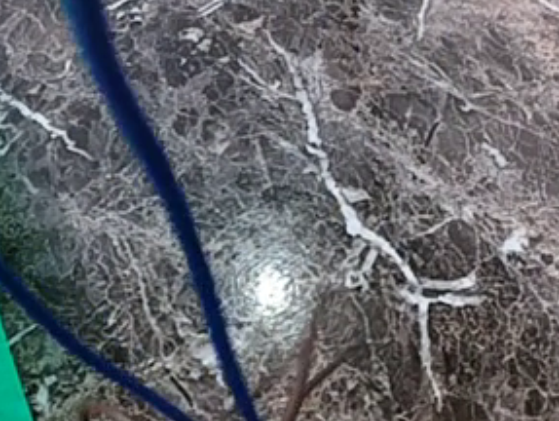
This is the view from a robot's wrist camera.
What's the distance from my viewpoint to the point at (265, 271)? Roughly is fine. Looks like 29 centimeters.
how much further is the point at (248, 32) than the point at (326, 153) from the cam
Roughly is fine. 6 centimeters.
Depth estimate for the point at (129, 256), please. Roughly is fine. Estimated at 31 centimeters.
